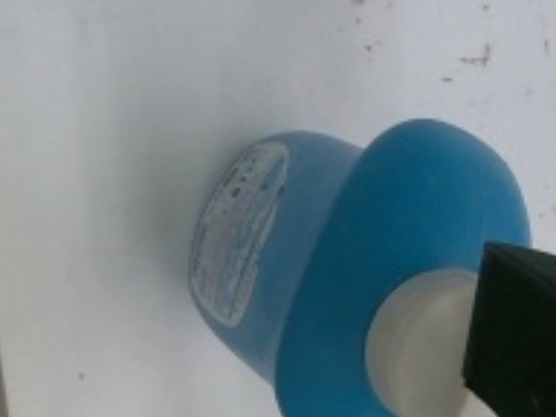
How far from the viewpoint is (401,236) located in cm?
14.0

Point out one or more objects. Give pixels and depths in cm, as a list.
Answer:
- bottle [325,276]: 14.2 cm

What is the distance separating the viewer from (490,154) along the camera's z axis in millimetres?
160

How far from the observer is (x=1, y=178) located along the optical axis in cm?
27.4

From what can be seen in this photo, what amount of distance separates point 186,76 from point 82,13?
0.056 metres

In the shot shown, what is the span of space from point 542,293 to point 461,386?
0.076ft

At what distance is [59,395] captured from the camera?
0.287m

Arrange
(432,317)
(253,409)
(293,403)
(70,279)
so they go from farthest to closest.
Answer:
(253,409)
(70,279)
(293,403)
(432,317)

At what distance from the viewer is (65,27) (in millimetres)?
277

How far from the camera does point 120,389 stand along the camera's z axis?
294 millimetres

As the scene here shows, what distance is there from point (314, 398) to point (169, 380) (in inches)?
6.88

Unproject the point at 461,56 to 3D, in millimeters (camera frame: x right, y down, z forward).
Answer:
(85, -72, 328)

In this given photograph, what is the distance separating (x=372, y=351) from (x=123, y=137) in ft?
0.633

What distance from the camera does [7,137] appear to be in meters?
0.273

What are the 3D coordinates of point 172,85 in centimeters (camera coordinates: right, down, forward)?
(-5.0, -5.7, 29.2)

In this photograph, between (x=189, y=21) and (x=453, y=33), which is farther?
(x=453, y=33)

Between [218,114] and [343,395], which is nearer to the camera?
[343,395]

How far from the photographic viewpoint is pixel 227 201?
254mm
